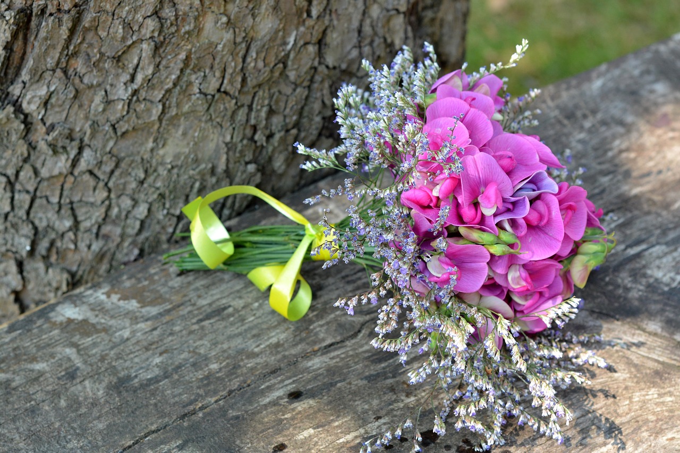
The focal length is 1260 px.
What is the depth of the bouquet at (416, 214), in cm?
64.1
